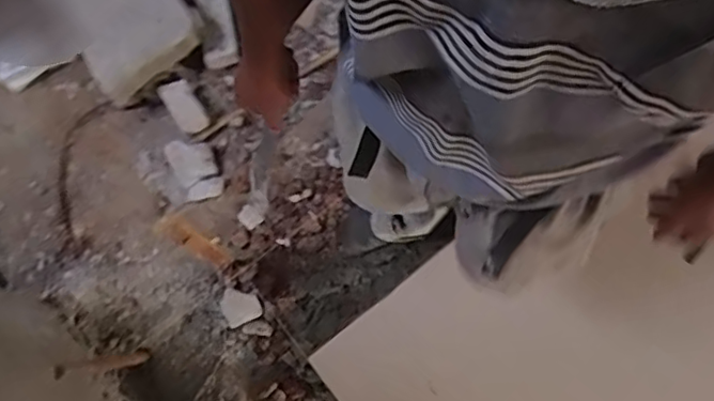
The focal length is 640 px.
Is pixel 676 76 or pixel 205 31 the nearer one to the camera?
pixel 676 76

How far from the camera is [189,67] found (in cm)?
152.2

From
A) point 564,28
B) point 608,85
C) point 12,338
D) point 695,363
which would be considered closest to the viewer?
point 564,28

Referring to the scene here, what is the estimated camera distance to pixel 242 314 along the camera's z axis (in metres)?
1.373

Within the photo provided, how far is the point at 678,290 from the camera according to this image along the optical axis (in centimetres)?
153.3

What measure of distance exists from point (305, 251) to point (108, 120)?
0.574 m

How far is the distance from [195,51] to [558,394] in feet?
3.742

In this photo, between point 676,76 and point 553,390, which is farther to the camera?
point 553,390

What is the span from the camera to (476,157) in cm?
51.4

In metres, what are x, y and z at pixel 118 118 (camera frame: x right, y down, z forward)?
(-0.565, -0.194, 1.510)

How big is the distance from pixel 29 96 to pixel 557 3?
1.526 m

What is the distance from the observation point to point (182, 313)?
1394 millimetres

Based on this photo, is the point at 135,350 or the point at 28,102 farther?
the point at 28,102

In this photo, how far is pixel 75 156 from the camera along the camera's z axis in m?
1.474

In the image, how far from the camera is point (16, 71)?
1.552 meters

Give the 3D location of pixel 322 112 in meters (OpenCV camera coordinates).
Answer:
(-0.078, -0.197, 1.434)

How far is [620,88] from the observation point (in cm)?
37.3

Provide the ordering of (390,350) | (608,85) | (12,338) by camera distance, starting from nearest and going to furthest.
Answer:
(608,85), (12,338), (390,350)

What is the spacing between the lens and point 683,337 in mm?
1523

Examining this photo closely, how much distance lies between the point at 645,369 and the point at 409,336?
606 millimetres

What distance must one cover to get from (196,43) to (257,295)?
586 millimetres

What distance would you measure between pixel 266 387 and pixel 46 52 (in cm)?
97.1

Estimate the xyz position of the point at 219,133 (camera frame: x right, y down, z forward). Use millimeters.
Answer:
(-325, -159, 1511)
